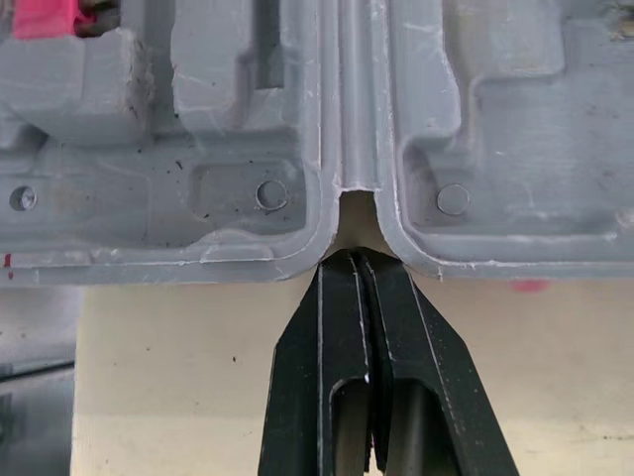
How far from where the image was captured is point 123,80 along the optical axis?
9.6 centimetres

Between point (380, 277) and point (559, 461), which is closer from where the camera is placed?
point (380, 277)

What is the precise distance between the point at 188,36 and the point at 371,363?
89 mm

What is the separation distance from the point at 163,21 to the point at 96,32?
19 millimetres

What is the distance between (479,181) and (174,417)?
0.372 feet

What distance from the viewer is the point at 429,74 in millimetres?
85

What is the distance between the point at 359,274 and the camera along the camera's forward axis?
84 millimetres

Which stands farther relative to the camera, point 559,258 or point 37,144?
point 37,144

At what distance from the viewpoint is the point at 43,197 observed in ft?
0.361

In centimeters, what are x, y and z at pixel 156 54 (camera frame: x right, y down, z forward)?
(-4.6, -5.2, 10.9)

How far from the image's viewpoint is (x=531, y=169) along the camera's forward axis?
0.097 metres

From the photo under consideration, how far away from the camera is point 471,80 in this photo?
0.326ft

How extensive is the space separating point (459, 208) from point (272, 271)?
5.0cm

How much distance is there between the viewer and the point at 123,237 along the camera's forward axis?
0.107m

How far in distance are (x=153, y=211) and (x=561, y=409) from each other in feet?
0.418

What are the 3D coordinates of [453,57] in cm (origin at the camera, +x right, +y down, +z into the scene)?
(3.5, -4.7, 10.0)

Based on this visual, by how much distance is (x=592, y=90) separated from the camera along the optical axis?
0.097 metres

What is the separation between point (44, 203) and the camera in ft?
0.360

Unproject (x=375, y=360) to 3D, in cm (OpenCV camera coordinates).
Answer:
(1.0, 2.0, 6.3)

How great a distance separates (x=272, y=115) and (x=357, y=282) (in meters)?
0.049
